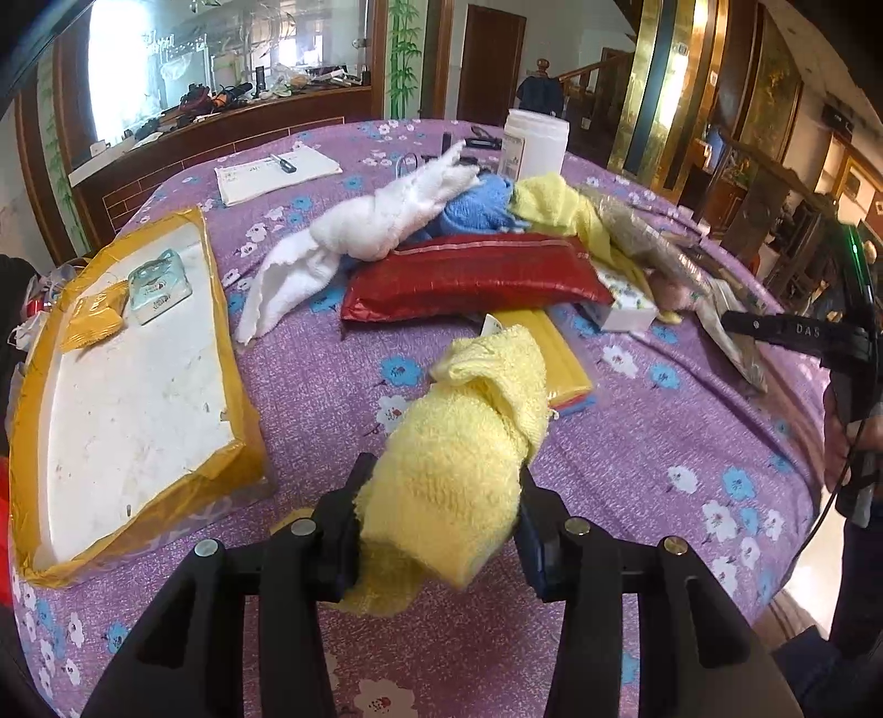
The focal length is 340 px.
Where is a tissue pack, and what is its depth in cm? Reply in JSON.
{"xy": [160, 288], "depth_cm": 19.3}
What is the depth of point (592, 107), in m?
2.54
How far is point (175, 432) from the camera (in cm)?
14.6
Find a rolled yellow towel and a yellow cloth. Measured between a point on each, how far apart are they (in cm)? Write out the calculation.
Rolled yellow towel: pixel (468, 420), depth ≈ 9.5 cm
Yellow cloth: pixel (558, 206), depth ≈ 23.7 cm
Difference in the image plane ≈ 16.9 cm
Depth difference = 23.7 - 9.5 = 14.2 cm
Distance = sqrt(difference in the image plane^2 + depth difference^2) = sqrt(16.9^2 + 14.2^2) = 22.1 cm
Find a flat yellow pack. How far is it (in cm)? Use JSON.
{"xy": [558, 354], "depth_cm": 17.0}
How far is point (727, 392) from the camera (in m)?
0.19
